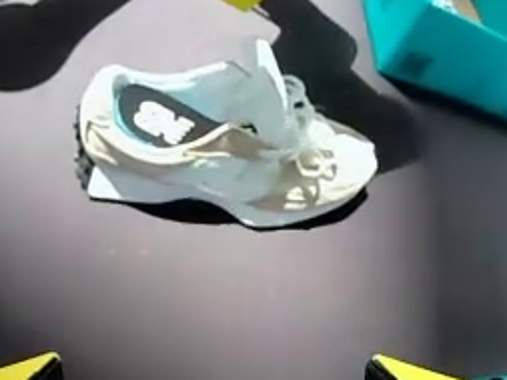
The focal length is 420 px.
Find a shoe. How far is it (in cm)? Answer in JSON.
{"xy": [231, 137], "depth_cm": 31.8}
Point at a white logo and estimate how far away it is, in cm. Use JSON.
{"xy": [155, 119], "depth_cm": 34.2}
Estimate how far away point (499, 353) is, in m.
0.40
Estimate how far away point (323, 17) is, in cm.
56.4
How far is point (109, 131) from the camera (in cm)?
31.6
